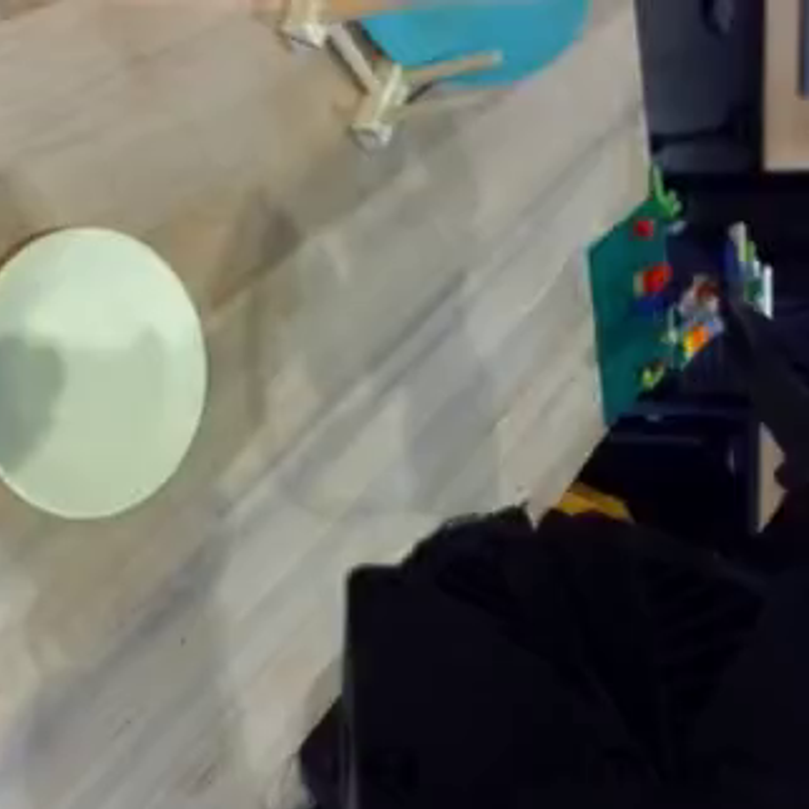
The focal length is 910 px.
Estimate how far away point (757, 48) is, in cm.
167.2
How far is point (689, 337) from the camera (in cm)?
73.6
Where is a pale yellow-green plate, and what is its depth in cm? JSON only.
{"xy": [84, 352], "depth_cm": 36.0}
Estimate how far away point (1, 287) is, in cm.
32.8
